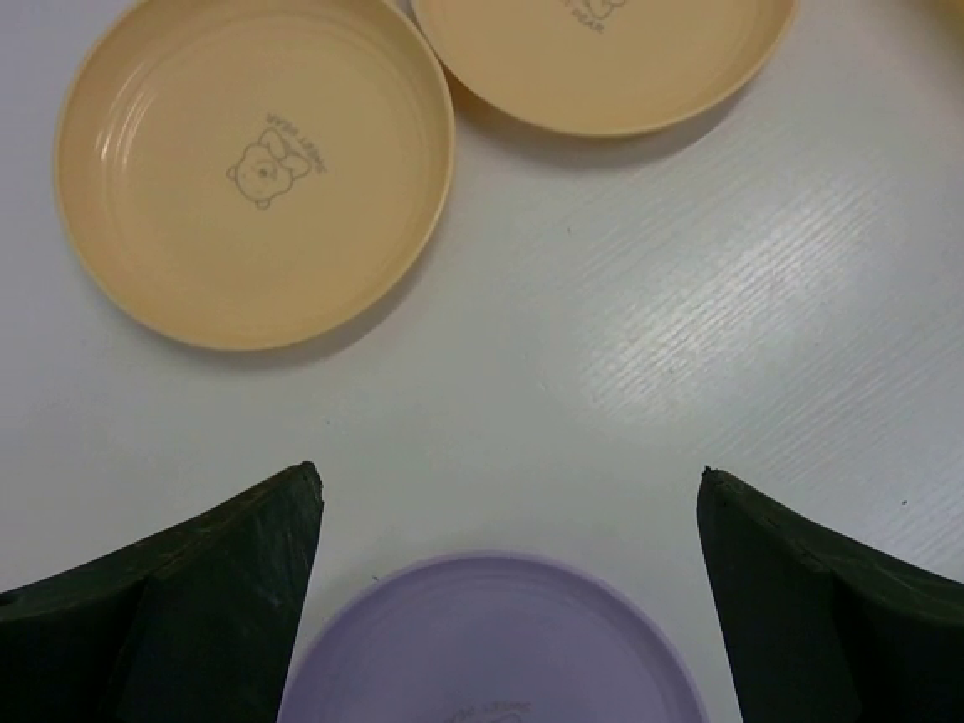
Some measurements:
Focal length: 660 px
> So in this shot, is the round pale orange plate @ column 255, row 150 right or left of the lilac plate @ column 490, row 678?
left
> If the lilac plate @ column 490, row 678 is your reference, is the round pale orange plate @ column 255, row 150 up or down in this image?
up
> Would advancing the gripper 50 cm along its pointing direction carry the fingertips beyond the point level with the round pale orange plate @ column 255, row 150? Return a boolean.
true
